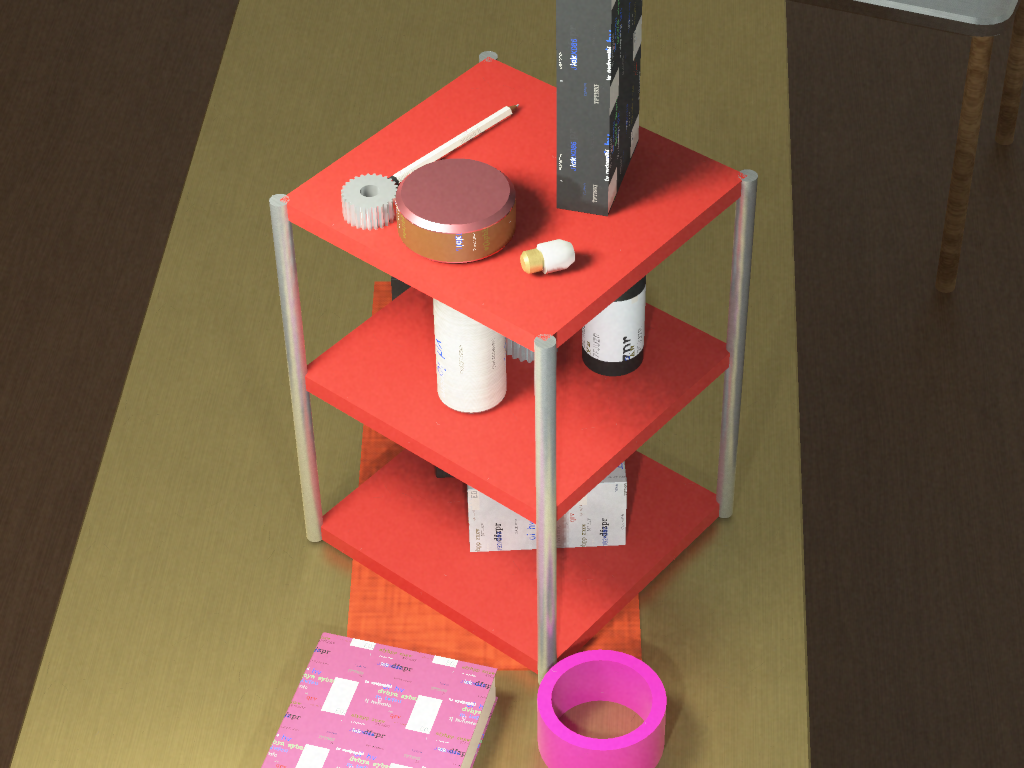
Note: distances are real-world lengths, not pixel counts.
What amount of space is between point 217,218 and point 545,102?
57.4 cm

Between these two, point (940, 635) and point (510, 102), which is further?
point (940, 635)

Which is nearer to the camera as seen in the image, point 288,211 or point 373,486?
point 288,211

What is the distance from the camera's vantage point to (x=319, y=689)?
169.1 centimetres

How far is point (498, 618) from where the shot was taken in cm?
176.4

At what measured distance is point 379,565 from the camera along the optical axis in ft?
5.95

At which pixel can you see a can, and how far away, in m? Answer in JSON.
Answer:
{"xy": [456, 211], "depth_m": 1.548}

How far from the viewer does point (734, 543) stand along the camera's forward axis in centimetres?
184.5

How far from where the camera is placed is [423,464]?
1.90m

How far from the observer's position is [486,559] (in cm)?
181.2

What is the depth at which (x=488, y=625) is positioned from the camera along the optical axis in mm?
1759

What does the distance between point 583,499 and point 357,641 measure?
0.21 m

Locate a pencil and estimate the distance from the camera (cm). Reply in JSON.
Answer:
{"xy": [456, 142], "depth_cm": 165.4}

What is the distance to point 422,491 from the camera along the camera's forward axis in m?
1.87

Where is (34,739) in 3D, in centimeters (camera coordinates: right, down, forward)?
(-36.7, 27.3, 170.4)

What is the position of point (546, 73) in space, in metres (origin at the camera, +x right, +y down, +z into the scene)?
(0.037, -0.330, 2.356)

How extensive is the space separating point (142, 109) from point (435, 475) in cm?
180.8

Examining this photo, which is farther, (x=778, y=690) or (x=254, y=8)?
(x=254, y=8)

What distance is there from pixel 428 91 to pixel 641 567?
0.73 m
